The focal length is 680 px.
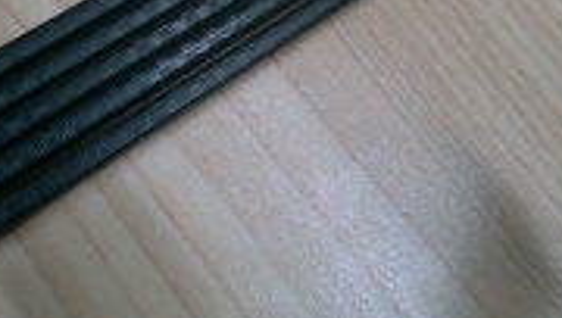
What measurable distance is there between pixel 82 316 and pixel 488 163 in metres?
0.07

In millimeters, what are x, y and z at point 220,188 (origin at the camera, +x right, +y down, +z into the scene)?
(-10, 5, 113)

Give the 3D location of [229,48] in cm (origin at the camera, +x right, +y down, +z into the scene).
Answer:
(-0.9, -2.0, 11.8)

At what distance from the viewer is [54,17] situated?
0.381 feet

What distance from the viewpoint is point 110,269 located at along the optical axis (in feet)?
0.35

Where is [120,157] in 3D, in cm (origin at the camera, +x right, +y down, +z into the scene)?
(-2.7, 0.0, 11.2)

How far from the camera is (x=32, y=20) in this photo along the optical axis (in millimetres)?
116

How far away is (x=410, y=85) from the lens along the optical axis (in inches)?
4.78

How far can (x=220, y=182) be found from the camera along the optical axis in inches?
4.44

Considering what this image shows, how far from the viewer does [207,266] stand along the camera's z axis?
10.9 cm

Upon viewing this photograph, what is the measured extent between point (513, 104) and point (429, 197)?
0.02 metres

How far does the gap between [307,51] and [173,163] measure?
0.102 feet

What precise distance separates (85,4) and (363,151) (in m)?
0.05

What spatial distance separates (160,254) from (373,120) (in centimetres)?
4.2

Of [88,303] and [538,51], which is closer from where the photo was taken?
[88,303]

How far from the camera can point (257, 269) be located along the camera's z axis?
11.0 cm

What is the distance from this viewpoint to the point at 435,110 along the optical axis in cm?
12.1

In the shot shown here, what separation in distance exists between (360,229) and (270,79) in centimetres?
3.0

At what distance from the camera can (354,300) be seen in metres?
0.11
